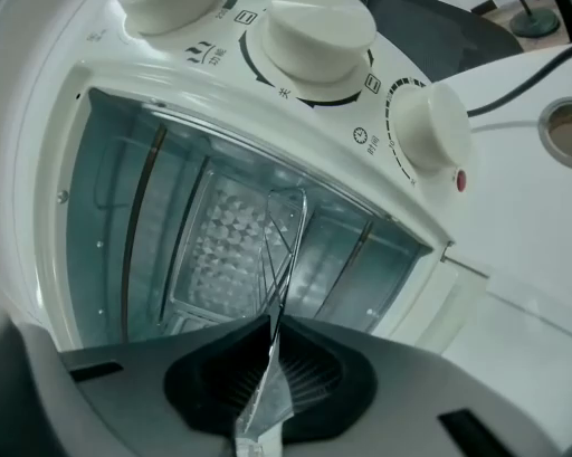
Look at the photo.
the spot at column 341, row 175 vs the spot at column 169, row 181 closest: The spot at column 341, row 175
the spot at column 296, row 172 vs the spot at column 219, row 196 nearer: The spot at column 296, row 172
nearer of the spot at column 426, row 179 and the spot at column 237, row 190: The spot at column 426, row 179
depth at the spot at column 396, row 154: 6 cm
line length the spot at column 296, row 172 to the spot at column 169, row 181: 20 cm
